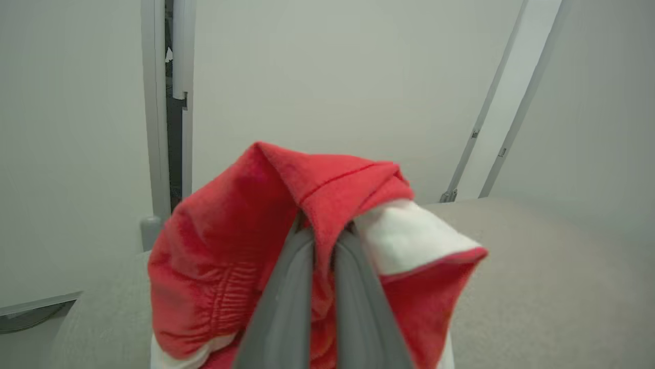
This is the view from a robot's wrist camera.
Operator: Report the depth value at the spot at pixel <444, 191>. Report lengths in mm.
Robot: 1140 mm.
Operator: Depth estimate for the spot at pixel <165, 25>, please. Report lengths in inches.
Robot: 16.0 in.
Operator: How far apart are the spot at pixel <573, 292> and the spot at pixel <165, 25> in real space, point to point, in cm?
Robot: 75.3 cm.
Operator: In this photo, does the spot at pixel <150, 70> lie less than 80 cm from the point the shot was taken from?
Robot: Yes.
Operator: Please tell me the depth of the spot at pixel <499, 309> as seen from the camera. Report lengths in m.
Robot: 0.282 m.
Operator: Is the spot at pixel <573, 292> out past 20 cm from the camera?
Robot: Yes.
